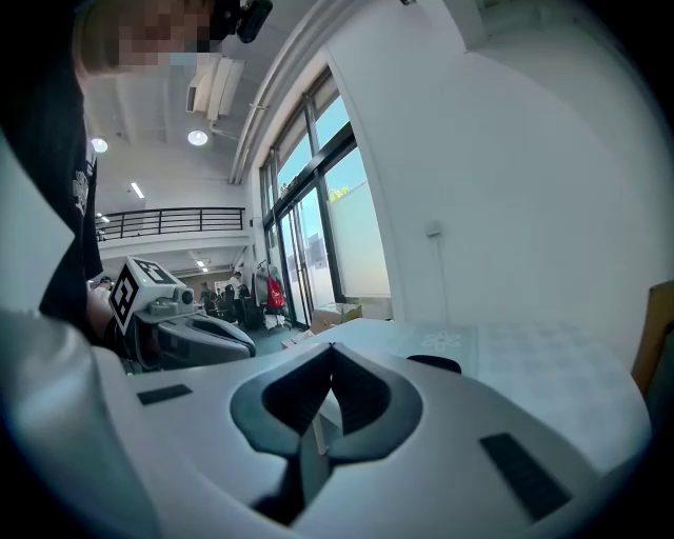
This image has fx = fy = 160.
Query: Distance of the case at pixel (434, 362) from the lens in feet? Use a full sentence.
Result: In camera coordinates, the case at pixel (434, 362) has a depth of 1 foot.
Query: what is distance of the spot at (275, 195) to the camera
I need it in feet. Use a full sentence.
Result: The distance from the camera to the spot at (275, 195) is 10 feet.
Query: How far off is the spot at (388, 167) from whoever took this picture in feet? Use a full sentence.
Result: Seen from the camera, the spot at (388, 167) lies at a depth of 3 feet.
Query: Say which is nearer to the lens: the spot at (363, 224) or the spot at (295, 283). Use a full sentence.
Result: Out of the spot at (363, 224) and the spot at (295, 283), closest to the camera is the spot at (363, 224).
